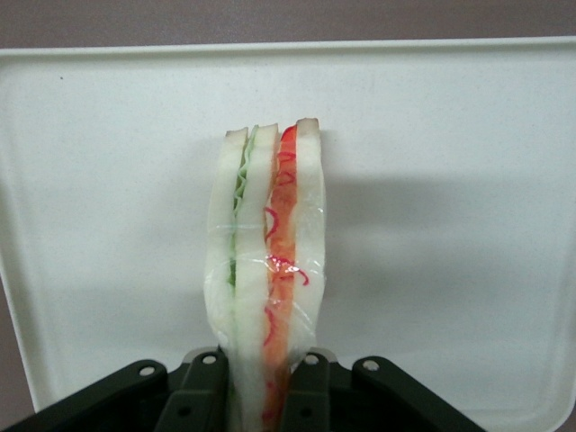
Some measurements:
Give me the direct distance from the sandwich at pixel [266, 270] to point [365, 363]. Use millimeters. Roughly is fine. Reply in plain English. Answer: About 46 millimeters.
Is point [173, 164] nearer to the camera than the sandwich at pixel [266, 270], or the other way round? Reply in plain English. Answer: The sandwich at pixel [266, 270], I think.
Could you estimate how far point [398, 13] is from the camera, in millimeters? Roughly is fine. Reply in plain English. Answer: Roughly 190 millimeters from the viewpoint.
